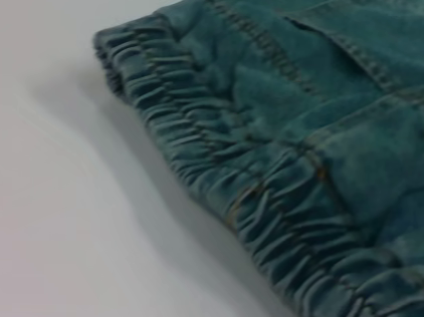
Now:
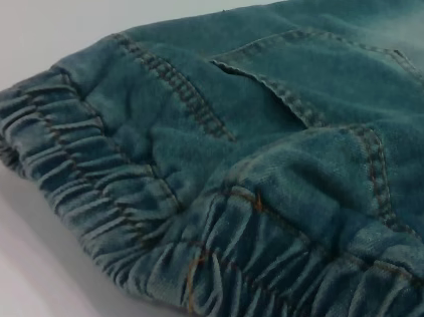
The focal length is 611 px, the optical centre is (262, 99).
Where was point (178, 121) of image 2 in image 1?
[257, 64]
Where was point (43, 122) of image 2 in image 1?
[144, 55]
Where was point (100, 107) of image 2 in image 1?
[192, 48]
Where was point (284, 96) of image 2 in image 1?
[351, 50]
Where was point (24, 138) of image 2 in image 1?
[128, 65]
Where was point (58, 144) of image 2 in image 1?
[155, 73]
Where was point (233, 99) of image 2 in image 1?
[305, 49]
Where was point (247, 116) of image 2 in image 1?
[317, 64]
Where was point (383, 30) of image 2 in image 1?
out of view
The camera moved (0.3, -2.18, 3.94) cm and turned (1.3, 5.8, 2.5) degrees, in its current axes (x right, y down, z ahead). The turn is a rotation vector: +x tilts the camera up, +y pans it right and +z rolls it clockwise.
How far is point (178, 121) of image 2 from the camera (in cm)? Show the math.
Same point in image 1: (257, 64)
Lens distortion: small
With the camera's turn undone = (257, 64) rotated by (-1.3, -5.8, -2.5) degrees = (194, 79)
Parallax in y = 79 - 121 = -42 px
Pixels from centre = 79 - 99 = -20 px
Depth = (focal length * move down - pixels from centre * move ahead) / parallax = (611 * (-2.18) - (-20) * 3.94) / (-42) = (-1331.98 - (-78.8)) / (-42) = -1253.18 / (-42) = 29.8 cm
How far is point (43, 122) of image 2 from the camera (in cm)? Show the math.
Same point in image 1: (144, 55)
Lens distortion: small
With the camera's turn undone = (144, 55) rotated by (-1.3, -5.8, -2.5) degrees = (77, 75)
Parallax in y = 75 - 122 = -47 px
Pixels from centre = 75 - 99 = -24 px
Depth = (focal length * move down - pixels from centre * move ahead) / parallax = (611 * (-2.18) - (-24) * 3.94) / (-47) = (-1331.98 - (-94.56)) / (-47) = -1237.42 / (-47) = 26.3 cm
